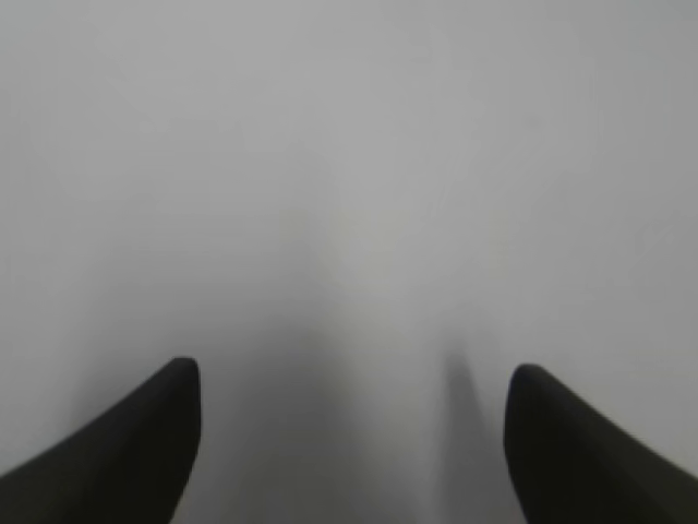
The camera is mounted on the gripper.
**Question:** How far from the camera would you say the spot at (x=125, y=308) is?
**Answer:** The depth is 0.166 meters.

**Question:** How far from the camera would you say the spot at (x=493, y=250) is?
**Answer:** The depth is 0.183 meters.

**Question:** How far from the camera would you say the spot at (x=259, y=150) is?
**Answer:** The depth is 0.207 meters.

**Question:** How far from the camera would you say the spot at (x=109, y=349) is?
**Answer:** The depth is 0.158 meters.

